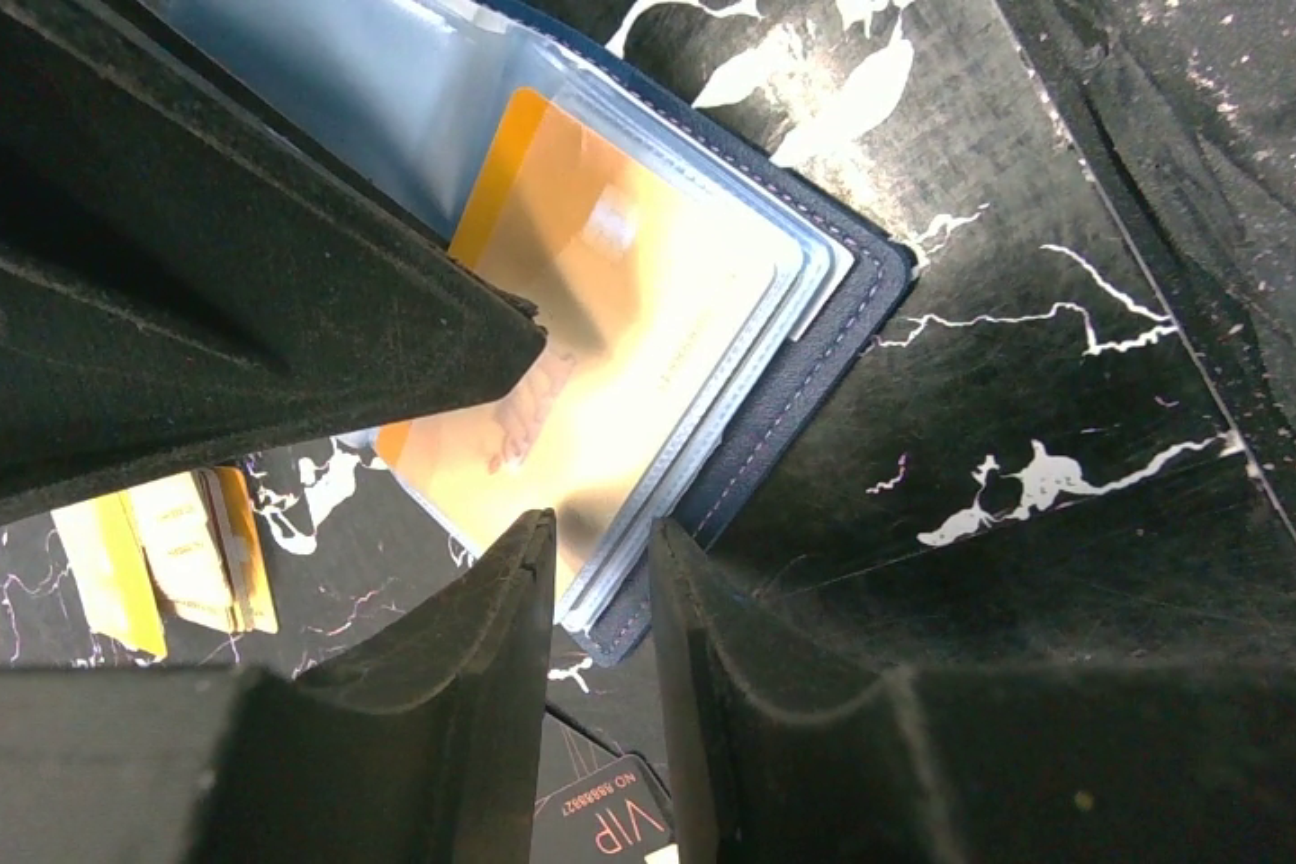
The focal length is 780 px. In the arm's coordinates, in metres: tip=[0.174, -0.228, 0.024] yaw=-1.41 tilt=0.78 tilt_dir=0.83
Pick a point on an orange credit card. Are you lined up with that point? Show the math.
Orange credit card: pixel (638, 260)
Spot straight below the gripper: (598, 531)
Offset right in the picture ≈ 0.009 m
Offset up in the picture ≈ 0.051 m
Picture right, in the arm's axes = (cos(yaw), sin(yaw)) = (cos(-1.41), sin(-1.41)) = (0.160, -0.987)
Picture up, in the arm's axes = (-sin(yaw), cos(yaw)) = (0.987, 0.160)
Move = offset right × picture right + offset up × picture up = 0.009 × (0.160, -0.987) + 0.051 × (0.987, 0.160) = (0.052, -0.001) m
Target = tip + move = (0.174, -0.228) + (0.052, -0.001) = (0.226, -0.229) m
Distance to move = √(0.052² + (-0.001)²) = 0.052 m
Lined up (within 0.02 m)? 0.052 ≥ 0.02, so no
